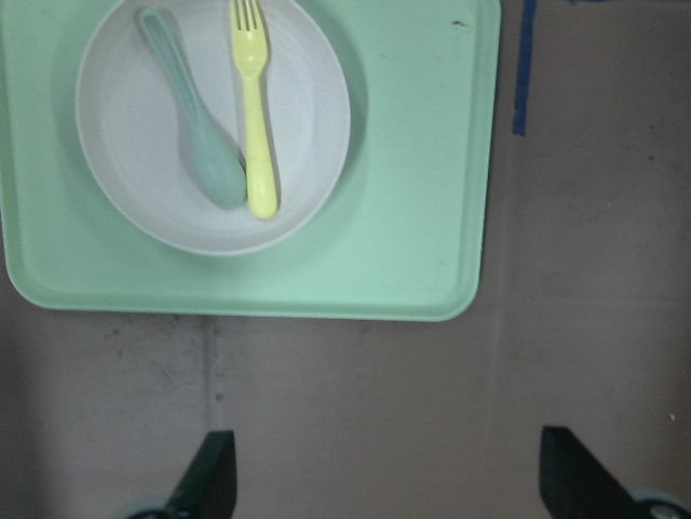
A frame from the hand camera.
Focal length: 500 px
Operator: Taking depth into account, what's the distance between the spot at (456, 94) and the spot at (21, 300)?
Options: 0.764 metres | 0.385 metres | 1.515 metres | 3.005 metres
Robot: 0.385 metres
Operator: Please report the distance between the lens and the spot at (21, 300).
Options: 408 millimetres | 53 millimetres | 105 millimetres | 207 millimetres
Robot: 408 millimetres
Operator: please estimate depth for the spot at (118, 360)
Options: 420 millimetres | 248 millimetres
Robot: 420 millimetres
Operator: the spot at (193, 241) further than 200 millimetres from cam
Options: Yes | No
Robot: Yes
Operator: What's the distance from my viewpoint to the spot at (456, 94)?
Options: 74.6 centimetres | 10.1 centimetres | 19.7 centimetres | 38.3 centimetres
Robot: 38.3 centimetres
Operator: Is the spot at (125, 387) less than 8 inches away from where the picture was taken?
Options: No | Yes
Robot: No
